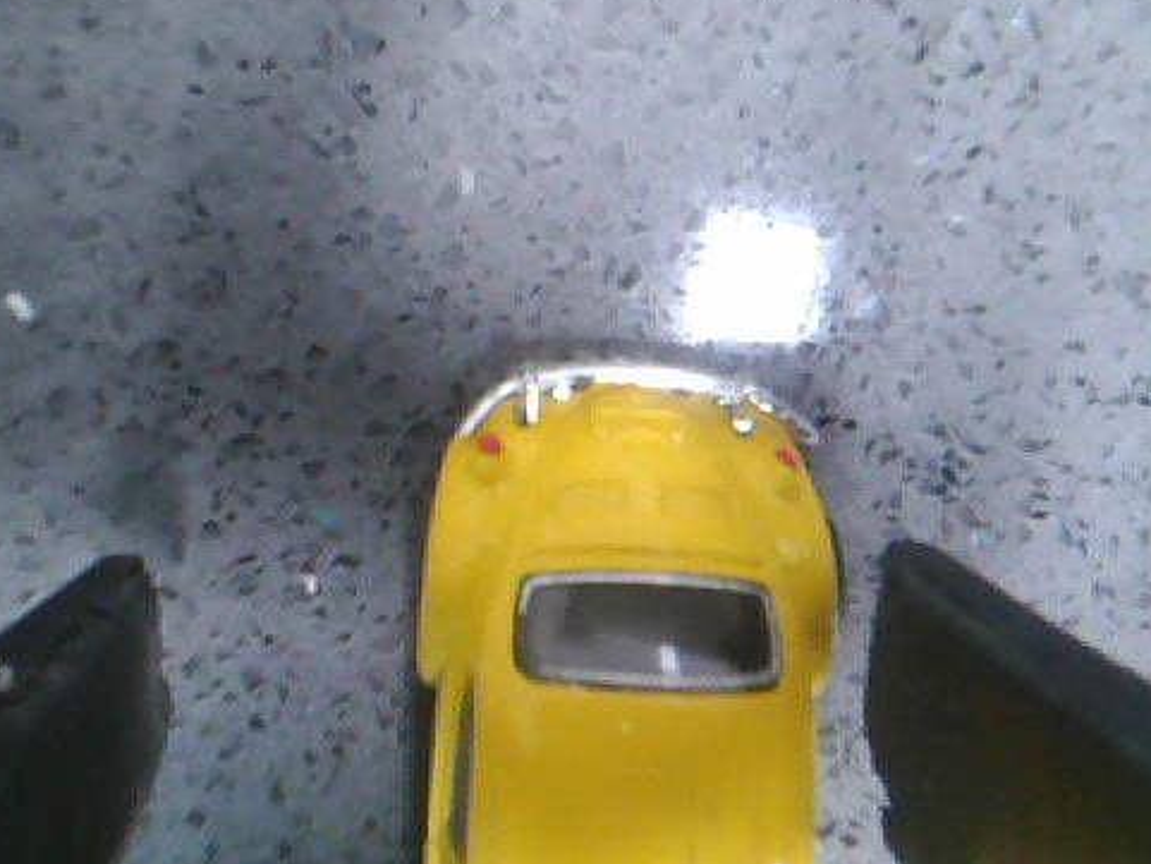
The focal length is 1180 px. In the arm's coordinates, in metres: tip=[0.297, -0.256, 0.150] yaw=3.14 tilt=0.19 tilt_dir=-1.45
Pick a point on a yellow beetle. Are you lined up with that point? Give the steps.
Yellow beetle: pixel (628, 630)
Going straight down, the gripper lands at: (505, 692)
Offset right in the picture ≈ 0.011 m
Offset up in the picture ≈ 0.008 m
Picture right, in the arm's axes = (cos(yaw), sin(yaw)) = (cos(3.14), sin(3.14)) = (-1.000, 0.002)
Picture up, in the arm's axes = (-sin(yaw), cos(yaw)) = (-0.002, -1.000)
Move = offset right * picture right + offset up * picture up = 0.011 * (-1.000, 0.002) + 0.008 * (-0.002, -1.000) = (-0.011, -0.008) m
Goal = tip + move = (0.297, -0.256) + (-0.011, -0.008) = (0.286, -0.264) m
Distance to move = sqrt((-0.011)^2 + (-0.008)^2) = 0.014 m
Lined up (within 0.02 m)? 0.014 < 0.02, so yes
